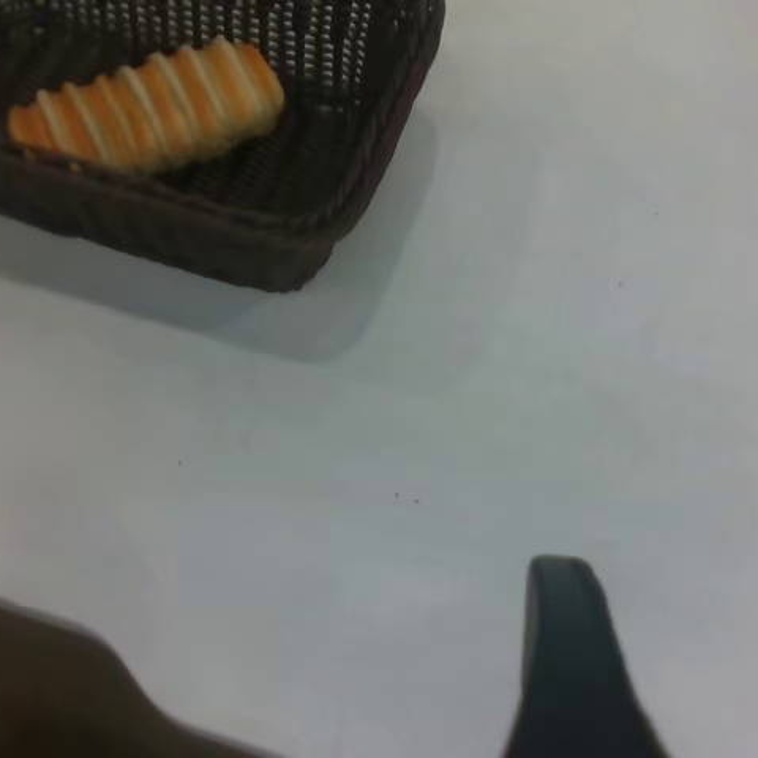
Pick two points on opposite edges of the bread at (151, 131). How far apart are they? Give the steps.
Physical span ≈ 5.4 cm
Opposite edges: (133, 69), (163, 170)
Apparent span = sqrt((163 - 133)^2 + (170 - 69)^2) = 105 px
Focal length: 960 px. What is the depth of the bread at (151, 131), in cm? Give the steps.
Depth = focal length * physical span / apparent span = 960 * 5.4 / 105 = 49.4 cm
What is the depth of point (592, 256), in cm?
53.5
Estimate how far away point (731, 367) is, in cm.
50.3
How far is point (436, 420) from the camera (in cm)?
47.9
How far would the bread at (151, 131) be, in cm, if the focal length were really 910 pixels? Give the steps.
Depth = focal length * physical span / apparent span = 910 * 5.4 / 105 = 46.8 cm
